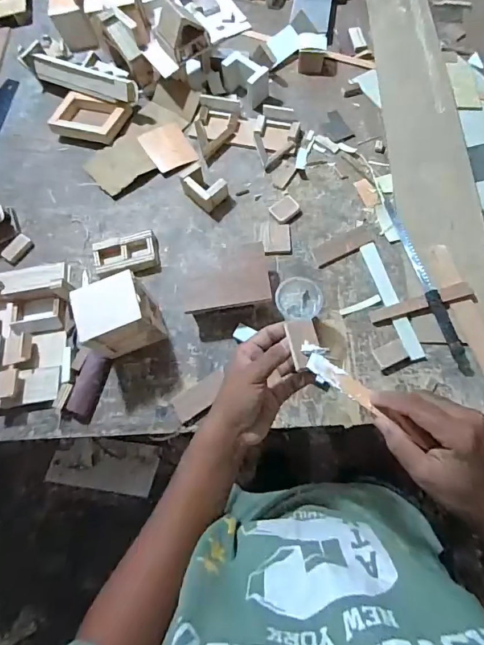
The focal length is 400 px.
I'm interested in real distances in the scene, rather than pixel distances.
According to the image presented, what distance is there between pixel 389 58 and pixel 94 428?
3.273ft

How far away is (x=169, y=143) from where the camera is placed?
0.823 m

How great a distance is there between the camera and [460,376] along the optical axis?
2.235 feet

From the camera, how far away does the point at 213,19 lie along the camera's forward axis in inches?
35.46

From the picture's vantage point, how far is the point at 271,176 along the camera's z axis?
0.796m

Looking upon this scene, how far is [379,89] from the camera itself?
83.0 centimetres

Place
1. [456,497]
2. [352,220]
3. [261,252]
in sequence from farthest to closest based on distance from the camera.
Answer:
1. [352,220]
2. [261,252]
3. [456,497]

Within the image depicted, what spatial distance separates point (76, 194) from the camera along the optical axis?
82.5 cm

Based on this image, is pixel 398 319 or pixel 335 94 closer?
pixel 398 319

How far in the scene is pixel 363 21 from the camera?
0.883 metres

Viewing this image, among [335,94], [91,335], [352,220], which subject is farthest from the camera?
[335,94]

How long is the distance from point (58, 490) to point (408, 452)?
143.2 centimetres

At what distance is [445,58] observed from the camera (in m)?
0.837

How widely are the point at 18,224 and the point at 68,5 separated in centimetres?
58.4

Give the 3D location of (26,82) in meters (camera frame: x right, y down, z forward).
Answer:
(-0.538, -0.601, 0.912)

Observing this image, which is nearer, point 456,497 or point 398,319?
point 456,497

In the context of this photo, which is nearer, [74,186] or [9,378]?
[9,378]

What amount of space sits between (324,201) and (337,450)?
91.6 centimetres

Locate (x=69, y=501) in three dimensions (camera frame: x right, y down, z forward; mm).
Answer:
(-564, 555, 1499)

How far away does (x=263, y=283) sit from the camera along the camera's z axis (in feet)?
2.224

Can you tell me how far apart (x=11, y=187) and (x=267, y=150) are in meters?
0.566

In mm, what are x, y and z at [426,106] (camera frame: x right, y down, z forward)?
(412, -482, 807)

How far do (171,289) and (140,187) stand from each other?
0.242 m
